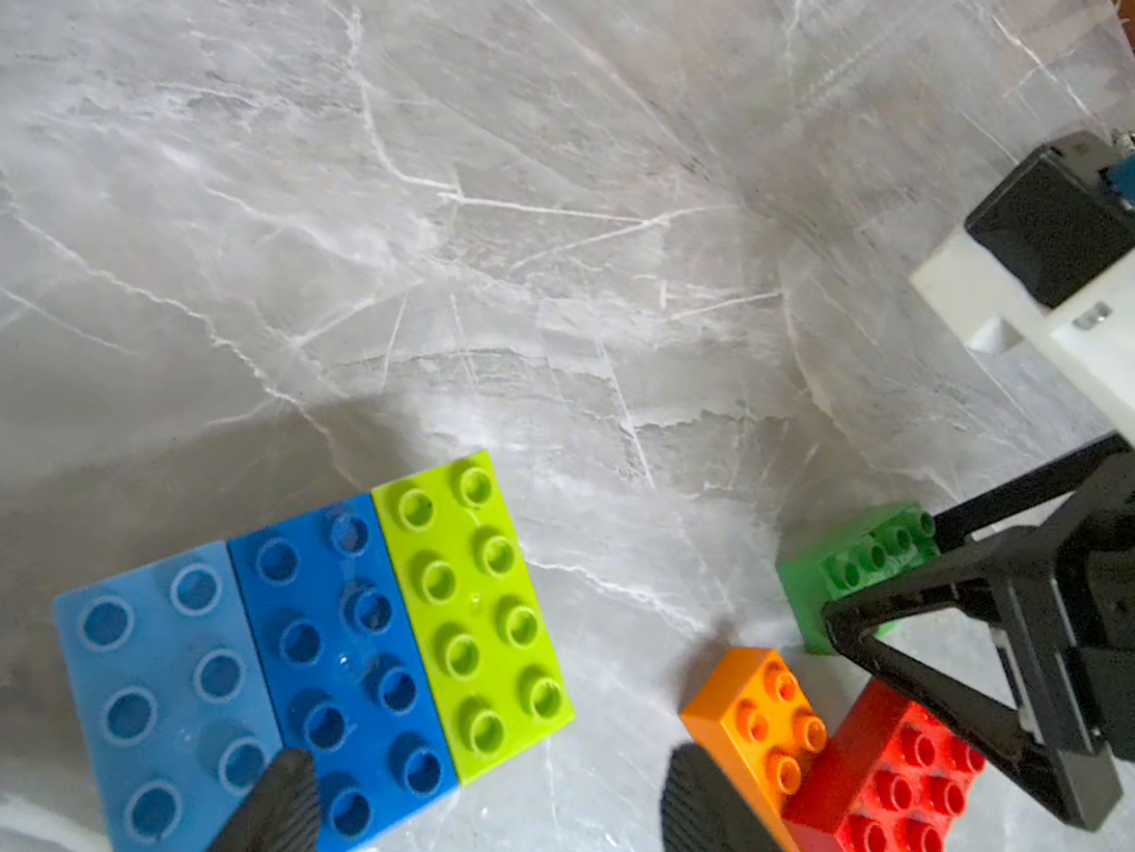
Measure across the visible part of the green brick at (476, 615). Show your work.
Actual size ~ 3.0 cm
Endpoints: (416, 635), (536, 596)
Size in the image = sqrt((536 - 416)**2 + (635 - 596)**2) = 126 px
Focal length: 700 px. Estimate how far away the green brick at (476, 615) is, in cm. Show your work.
Distance = focal length * actual size / size in the image = 700 * 3.0 / 126 = 16.7 cm
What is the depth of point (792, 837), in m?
0.212
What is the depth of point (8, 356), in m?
0.169
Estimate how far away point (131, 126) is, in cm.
19.6
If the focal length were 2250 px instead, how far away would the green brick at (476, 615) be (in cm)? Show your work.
Distance = focal length * actual size / size in the image = 2250 * 3.0 / 126 = 53.6 cm
